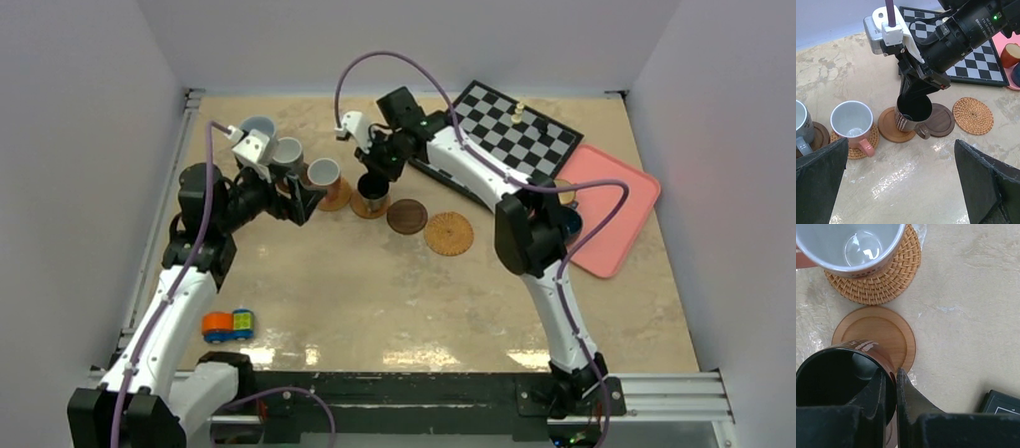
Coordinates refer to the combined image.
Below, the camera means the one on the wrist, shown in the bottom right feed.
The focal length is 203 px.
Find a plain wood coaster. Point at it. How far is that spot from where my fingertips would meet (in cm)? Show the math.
Where the fingertips would meet: pixel (891, 372), depth: about 14.9 cm
Plain wood coaster: pixel (880, 331), depth: about 21.2 cm
Ahead = object depth - fingertip depth = 21.2 - 14.9 = 6.3 cm
Right of the fingertips: about -1.3 cm
Down from the fingertips: about -3.5 cm
Total distance = sqrt(ahead^2 + right^2 + down^2) = sqrt(6.3^2 + (-1.3)^2 + (-3.5)^2) = 7.3 cm
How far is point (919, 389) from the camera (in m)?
0.23
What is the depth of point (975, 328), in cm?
22.2
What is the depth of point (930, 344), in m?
0.22
